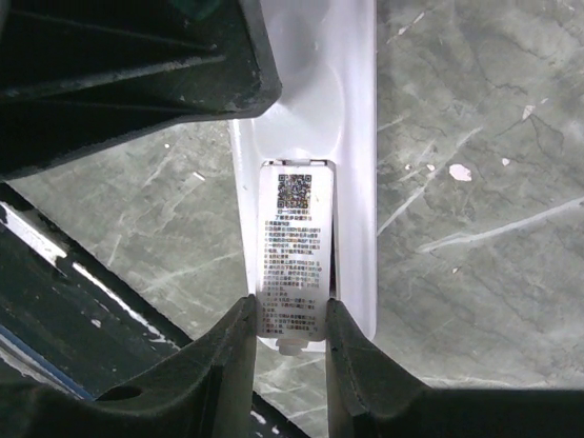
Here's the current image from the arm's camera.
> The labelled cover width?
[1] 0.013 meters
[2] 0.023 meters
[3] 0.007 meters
2
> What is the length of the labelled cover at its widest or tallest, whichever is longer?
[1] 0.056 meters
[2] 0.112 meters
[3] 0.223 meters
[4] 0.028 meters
1
